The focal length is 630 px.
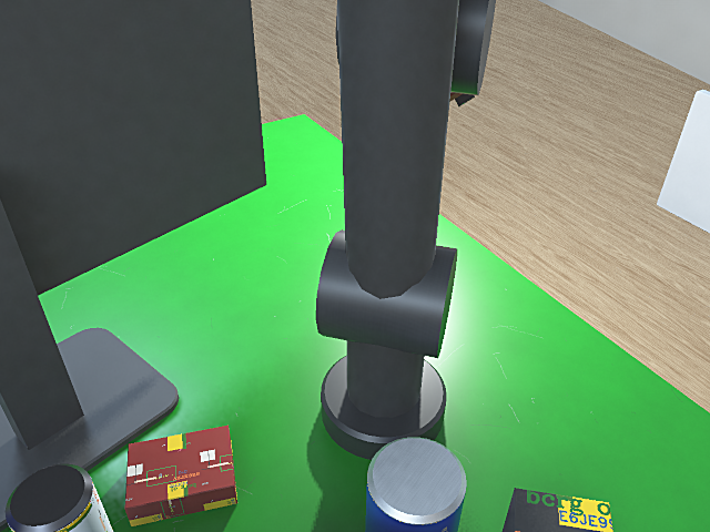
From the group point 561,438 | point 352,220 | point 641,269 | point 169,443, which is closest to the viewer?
point 352,220

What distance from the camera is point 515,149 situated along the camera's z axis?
8.443 feet

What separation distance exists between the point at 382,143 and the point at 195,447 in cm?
34.1

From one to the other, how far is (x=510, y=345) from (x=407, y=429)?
0.202 meters

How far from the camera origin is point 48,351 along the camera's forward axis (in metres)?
0.570

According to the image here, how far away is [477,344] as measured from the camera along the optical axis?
728mm

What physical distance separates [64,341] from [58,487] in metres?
0.317

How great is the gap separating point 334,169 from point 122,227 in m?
0.506

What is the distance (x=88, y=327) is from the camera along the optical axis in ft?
2.451

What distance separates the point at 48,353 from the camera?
57.0 centimetres

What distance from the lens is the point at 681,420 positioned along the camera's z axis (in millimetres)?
639

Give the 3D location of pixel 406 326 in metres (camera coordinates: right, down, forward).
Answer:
(0.042, 0.049, 0.506)

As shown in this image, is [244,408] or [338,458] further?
[244,408]

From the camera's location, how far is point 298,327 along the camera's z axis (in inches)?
29.49

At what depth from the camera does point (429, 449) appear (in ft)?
1.577

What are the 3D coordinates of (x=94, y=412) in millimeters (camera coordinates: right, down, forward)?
(-257, 146, 635)

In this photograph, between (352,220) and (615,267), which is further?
(615,267)

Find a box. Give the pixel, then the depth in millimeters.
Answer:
(180, 476), 556 millimeters
